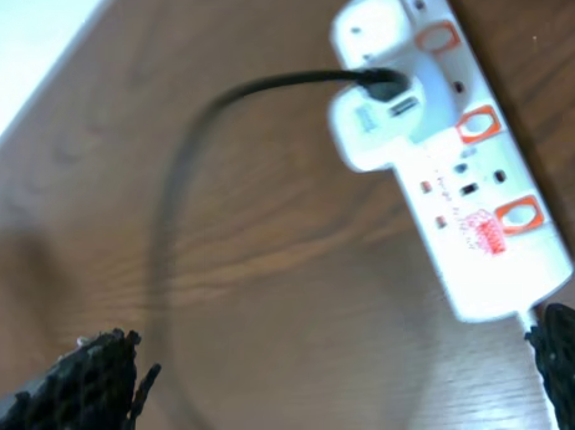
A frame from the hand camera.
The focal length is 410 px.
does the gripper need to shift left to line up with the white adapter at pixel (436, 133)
No

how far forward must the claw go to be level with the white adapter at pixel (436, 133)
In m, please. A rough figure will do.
Roughly 0.13 m

